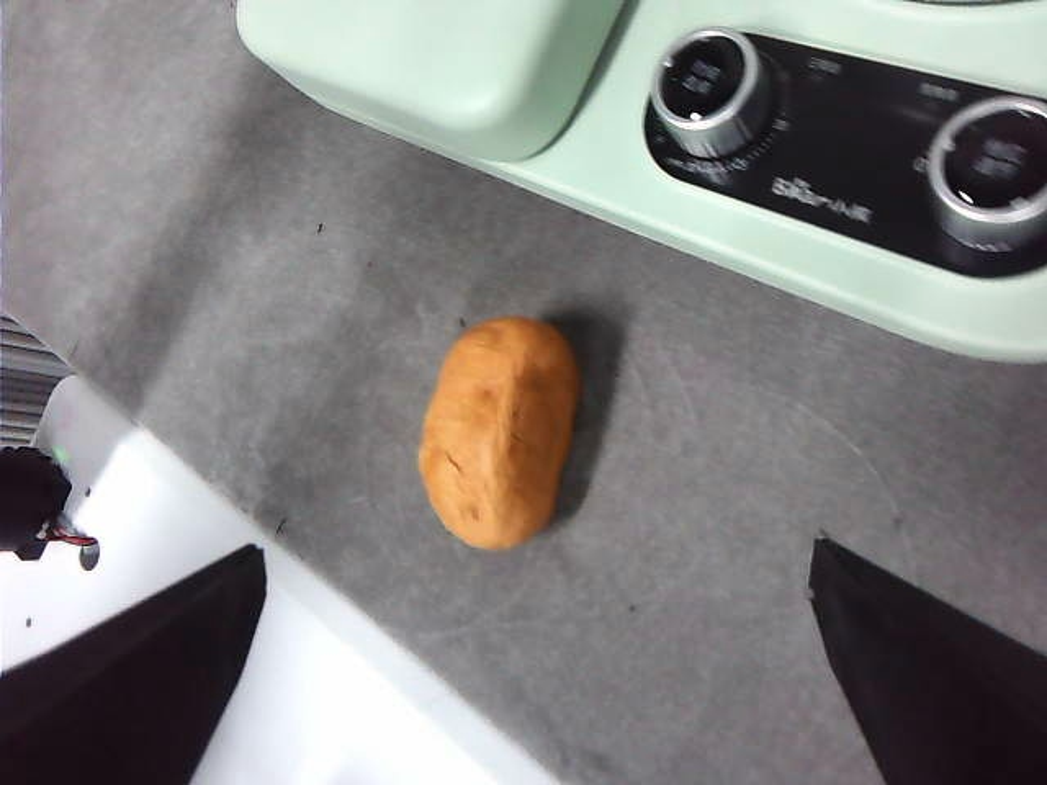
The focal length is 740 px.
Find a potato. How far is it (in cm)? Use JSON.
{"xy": [499, 417], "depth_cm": 27.3}
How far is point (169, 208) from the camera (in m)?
0.463
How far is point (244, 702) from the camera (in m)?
0.375
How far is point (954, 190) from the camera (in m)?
0.189
